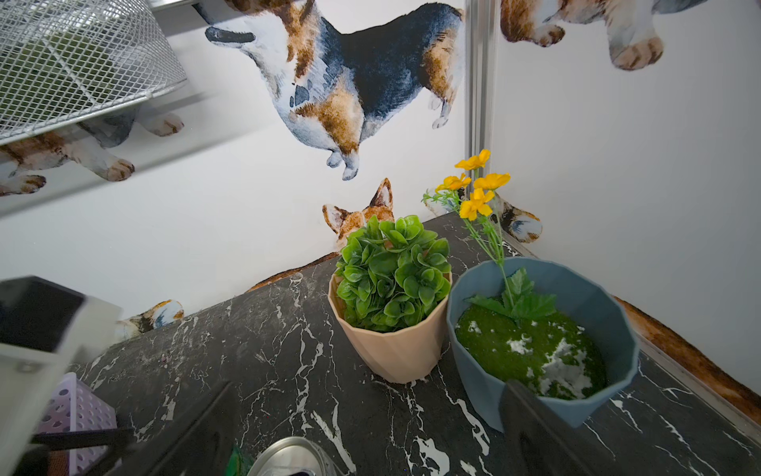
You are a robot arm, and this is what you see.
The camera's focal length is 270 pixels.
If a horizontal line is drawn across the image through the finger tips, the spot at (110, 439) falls below it.
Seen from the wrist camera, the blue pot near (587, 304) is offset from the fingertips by 0.200 metres right.
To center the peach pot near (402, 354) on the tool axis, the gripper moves 0.032 metres right and 0.126 metres down.
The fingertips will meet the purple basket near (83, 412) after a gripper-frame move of 0.354 metres left, 0.234 metres down and 0.139 metres forward.
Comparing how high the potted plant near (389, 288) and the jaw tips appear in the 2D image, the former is higher.
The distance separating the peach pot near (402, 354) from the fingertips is 0.183 metres.
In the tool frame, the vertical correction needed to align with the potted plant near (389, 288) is 0.072 metres down.
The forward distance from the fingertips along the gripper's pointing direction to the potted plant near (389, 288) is 0.158 metres.
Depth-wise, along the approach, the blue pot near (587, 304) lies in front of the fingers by 0.134 metres.
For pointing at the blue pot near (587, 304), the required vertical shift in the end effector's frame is down.
